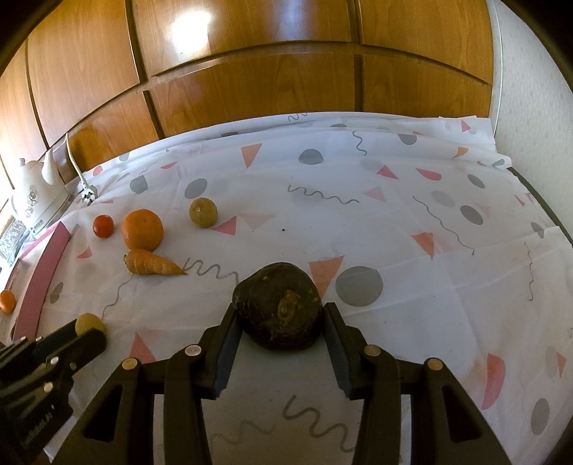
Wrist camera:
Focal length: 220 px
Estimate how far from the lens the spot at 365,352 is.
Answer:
Approximately 2.9 in.
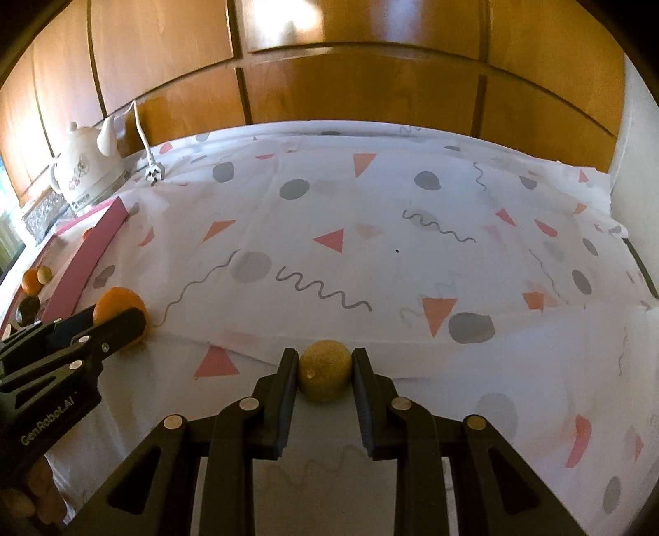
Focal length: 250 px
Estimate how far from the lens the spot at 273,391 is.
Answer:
Approximately 3.4 in.
